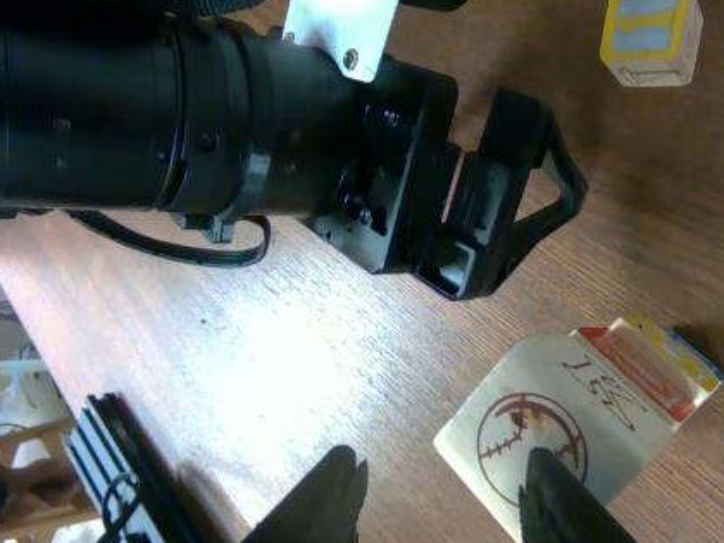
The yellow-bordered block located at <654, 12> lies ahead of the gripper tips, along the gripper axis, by 163 millimeters.
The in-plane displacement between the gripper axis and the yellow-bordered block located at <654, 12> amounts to 81 millimeters to the right and 73 millimeters up.
